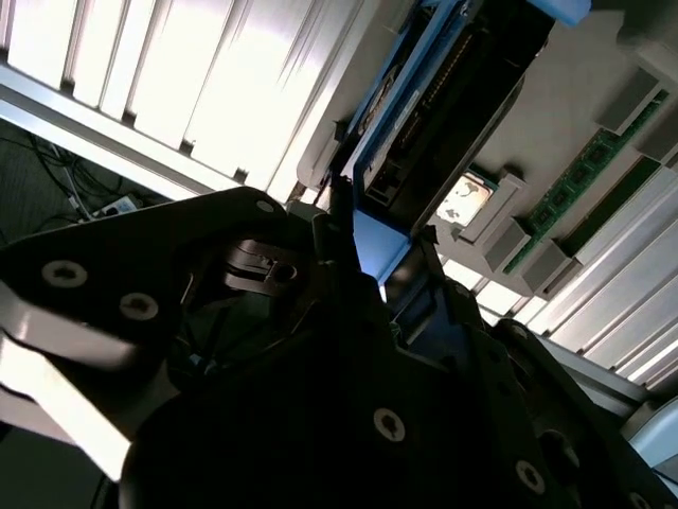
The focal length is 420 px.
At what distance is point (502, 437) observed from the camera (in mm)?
71

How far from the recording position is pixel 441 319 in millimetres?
112

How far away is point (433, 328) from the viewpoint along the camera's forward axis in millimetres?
114

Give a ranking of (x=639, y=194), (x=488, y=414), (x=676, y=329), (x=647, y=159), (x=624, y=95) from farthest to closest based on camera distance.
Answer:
(x=676, y=329) → (x=639, y=194) → (x=647, y=159) → (x=624, y=95) → (x=488, y=414)

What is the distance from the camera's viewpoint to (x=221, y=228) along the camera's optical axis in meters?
0.096

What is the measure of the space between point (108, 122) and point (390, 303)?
0.237m

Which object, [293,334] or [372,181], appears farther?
[372,181]

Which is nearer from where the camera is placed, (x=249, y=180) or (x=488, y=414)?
(x=488, y=414)

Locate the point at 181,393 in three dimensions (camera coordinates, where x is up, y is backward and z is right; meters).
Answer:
(-0.022, -0.064, -0.024)

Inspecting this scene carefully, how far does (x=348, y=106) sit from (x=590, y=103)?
14.6 centimetres

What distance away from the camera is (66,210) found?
1.226 meters

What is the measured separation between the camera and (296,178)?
289 mm

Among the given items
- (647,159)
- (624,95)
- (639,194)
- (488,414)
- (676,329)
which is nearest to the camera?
(488,414)

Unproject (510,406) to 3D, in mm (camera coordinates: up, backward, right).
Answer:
(-29, -80, 33)

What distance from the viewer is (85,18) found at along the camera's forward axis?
0.243 meters

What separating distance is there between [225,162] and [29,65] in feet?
0.426

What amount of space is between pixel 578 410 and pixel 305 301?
6.9cm

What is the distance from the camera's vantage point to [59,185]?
46.69 inches

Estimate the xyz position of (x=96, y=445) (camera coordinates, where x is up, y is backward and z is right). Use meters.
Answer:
(-0.029, -0.062, -0.036)

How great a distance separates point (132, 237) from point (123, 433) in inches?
1.48

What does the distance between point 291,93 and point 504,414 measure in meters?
0.232

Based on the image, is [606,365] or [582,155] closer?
[582,155]

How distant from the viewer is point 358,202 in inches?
5.16
